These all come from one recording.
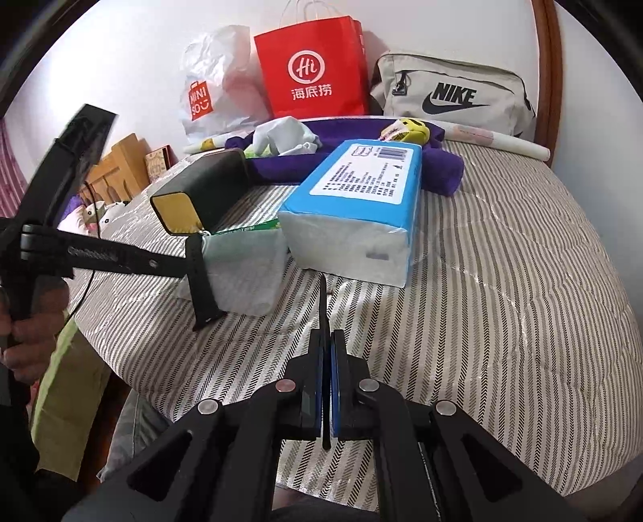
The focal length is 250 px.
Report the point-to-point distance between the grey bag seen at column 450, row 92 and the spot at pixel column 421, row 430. 540mm.
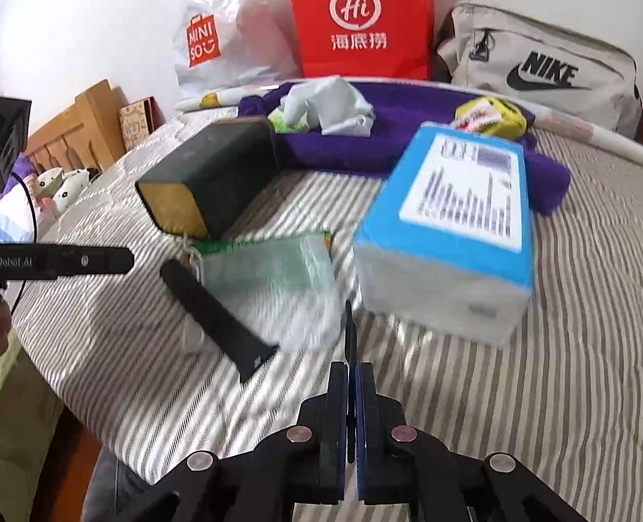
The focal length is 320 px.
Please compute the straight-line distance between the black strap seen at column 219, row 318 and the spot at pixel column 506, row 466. 187mm.
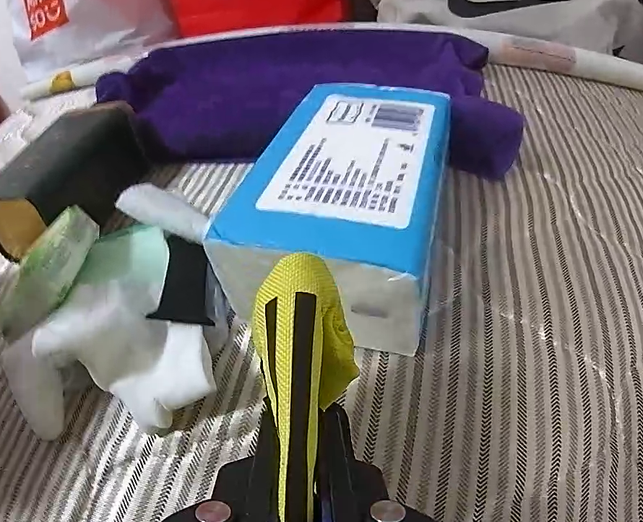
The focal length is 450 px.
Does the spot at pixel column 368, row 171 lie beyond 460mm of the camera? Nope.
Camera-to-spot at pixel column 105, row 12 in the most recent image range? 478mm.
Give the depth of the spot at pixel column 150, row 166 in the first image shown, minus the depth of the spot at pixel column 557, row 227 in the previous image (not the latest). 572mm.
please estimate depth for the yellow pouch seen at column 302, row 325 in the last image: 102mm.
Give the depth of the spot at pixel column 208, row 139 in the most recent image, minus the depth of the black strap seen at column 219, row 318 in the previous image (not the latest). 111mm.
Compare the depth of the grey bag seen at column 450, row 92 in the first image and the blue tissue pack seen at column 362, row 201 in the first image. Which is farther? The grey bag.
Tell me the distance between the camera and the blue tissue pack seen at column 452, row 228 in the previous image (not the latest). 147mm.
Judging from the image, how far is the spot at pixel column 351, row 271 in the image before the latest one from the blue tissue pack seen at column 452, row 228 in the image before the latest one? 86mm.
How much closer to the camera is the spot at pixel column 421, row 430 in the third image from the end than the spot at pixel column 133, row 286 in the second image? 179mm.
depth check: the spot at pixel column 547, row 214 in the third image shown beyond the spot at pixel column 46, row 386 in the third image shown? Yep.
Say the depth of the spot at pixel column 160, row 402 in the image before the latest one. 167mm.
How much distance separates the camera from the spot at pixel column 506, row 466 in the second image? 53mm.
